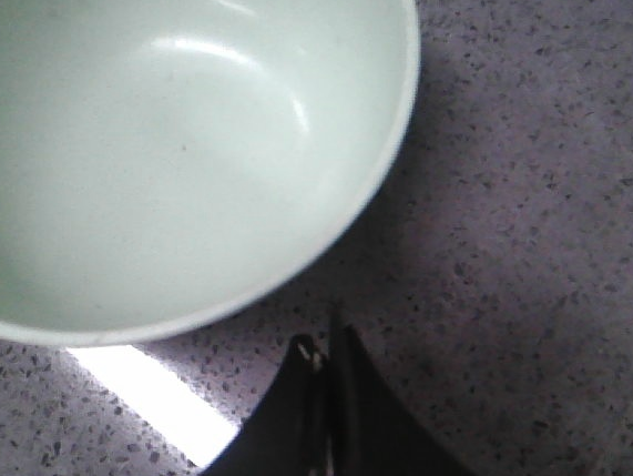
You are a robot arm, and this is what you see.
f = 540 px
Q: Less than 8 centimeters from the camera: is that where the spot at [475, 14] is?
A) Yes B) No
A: B
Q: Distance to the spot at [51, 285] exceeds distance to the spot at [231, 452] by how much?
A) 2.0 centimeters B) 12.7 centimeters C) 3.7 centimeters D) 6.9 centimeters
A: D
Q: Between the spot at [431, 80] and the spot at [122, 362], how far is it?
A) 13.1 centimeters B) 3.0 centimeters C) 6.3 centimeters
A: A
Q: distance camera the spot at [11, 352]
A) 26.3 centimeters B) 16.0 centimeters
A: B
